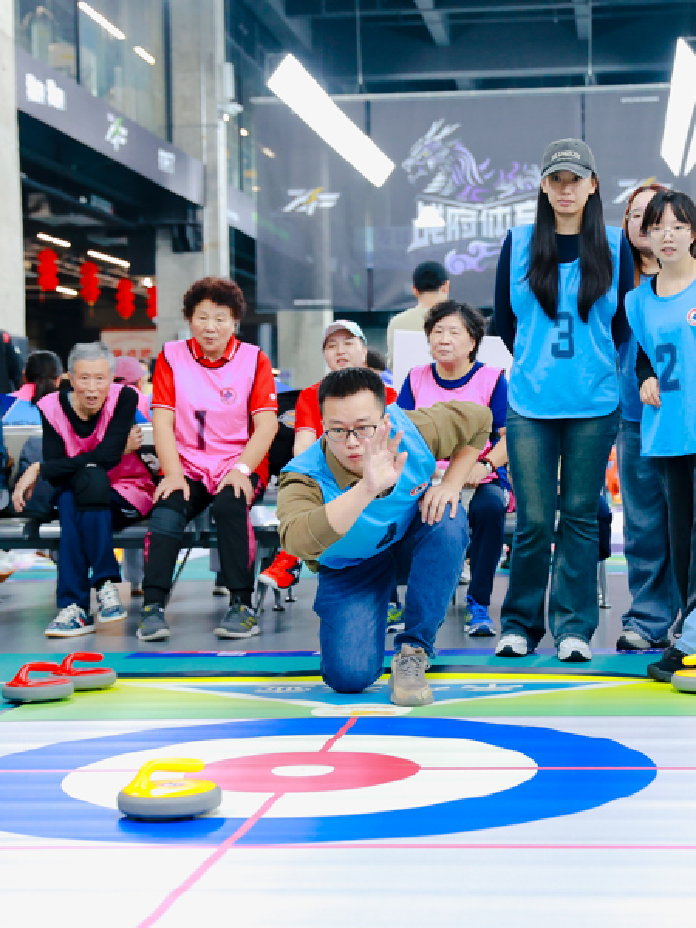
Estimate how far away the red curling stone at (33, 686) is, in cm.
335.5
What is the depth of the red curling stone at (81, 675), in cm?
350.0
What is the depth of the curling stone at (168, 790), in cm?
221.7
